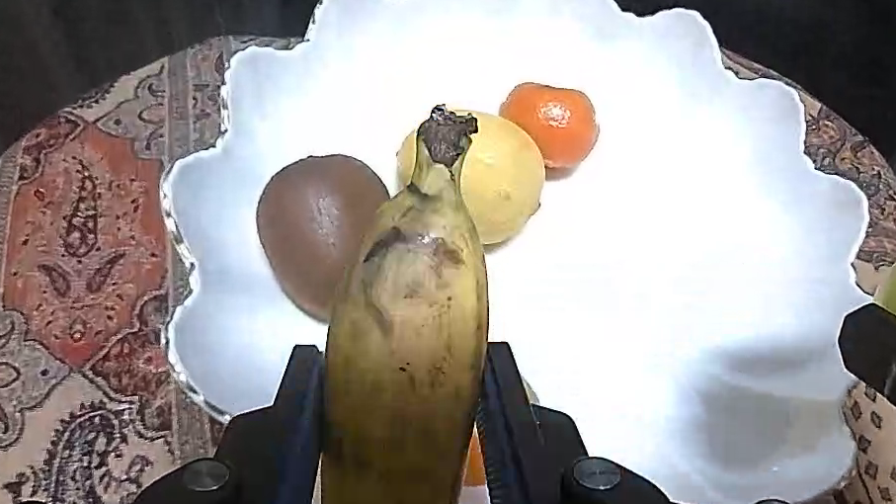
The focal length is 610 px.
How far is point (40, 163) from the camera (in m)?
0.295
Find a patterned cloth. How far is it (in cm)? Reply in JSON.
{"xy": [36, 384], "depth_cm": 22.4}
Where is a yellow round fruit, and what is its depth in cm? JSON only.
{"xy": [502, 171], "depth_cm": 23.4}
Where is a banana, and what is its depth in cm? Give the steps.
Pixel: (408, 322)
Edge pixels: (326, 351), (481, 373)
Size in pixels = √((481 − 326)² + (373 − 351)²) = 157 px
Actual size ≈ 2.8 cm
Distance = focal length × actual size ÷ size in pixels = 610 × 2.8 ÷ 157 = 10.9 cm
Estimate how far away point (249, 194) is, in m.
0.233
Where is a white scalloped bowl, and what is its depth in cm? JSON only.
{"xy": [672, 300], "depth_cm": 25.4}
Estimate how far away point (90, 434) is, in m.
0.214
